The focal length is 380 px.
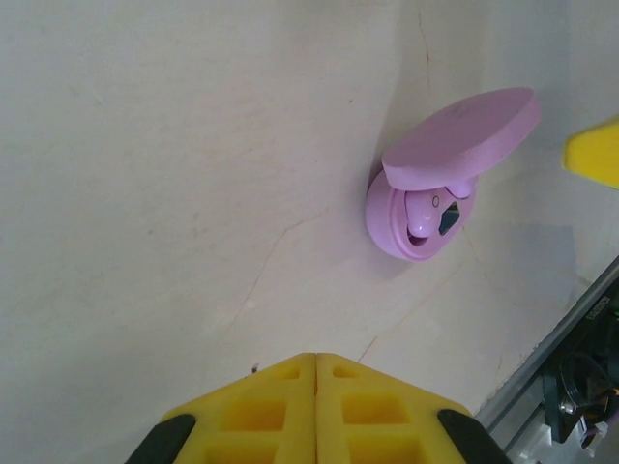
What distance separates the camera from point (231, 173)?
11.4 centimetres

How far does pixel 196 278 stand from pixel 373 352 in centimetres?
8.6

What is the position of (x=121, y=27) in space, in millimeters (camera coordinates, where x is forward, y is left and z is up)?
(93, 47, 50)

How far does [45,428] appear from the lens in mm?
91

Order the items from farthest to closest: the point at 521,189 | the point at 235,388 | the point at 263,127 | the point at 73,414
the point at 521,189
the point at 263,127
the point at 73,414
the point at 235,388

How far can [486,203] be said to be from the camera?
0.671ft

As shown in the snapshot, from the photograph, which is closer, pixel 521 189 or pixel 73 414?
pixel 73 414

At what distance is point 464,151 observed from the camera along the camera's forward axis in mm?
108

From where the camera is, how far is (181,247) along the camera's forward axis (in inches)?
4.21

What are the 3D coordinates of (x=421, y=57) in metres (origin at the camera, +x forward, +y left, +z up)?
(0.162, -0.048, 0.075)

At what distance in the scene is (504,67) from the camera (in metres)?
0.20

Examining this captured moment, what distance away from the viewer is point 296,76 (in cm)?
12.5

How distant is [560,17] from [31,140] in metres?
0.29

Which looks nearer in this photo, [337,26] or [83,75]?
[83,75]

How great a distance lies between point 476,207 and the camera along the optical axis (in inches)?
7.82

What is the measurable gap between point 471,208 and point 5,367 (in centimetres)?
16.4

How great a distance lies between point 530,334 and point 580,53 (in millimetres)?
199

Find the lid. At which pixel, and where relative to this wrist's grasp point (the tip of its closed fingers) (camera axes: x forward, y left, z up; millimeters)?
[464,130], offset (23, -46, 66)
